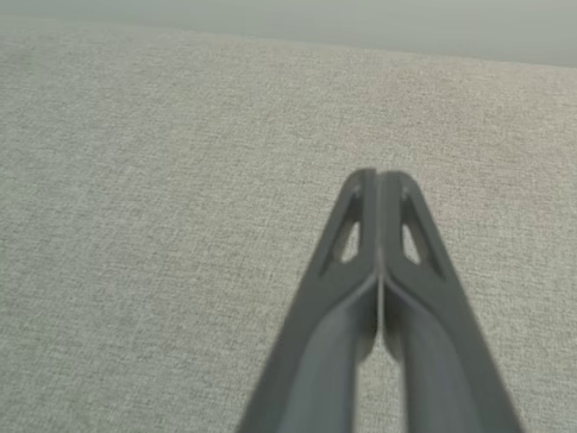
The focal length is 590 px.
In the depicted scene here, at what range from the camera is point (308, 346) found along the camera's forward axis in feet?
0.247

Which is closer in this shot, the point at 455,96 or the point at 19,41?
the point at 455,96

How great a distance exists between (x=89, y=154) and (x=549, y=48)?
0.511 m

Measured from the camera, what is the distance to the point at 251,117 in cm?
37.6

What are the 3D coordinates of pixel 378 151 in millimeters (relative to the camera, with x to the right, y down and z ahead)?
(54, -39, 345)

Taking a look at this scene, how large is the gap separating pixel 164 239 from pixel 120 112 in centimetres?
12.3

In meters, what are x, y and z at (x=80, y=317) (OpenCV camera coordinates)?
(-0.090, 0.042, 0.275)

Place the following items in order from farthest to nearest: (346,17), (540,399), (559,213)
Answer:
(346,17) > (559,213) > (540,399)

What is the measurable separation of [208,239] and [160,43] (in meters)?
0.236

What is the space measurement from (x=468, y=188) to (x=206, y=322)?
15.5 cm

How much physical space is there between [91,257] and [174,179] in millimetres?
62

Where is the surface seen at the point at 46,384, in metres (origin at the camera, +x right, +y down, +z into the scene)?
(-0.095, 0.066, 0.256)

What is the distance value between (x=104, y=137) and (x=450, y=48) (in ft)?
1.452

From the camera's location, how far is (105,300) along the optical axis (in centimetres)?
28.1

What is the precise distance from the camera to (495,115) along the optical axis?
37.2 centimetres

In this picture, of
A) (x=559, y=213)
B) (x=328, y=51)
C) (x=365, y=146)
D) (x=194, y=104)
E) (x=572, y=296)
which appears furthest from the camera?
(x=328, y=51)

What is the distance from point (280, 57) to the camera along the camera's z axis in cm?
45.0

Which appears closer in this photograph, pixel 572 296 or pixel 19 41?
pixel 572 296

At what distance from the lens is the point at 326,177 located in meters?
0.330

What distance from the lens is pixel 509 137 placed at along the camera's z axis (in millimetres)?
354

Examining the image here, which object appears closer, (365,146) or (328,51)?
(365,146)

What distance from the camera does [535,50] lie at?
625 mm

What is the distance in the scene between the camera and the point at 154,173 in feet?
1.108
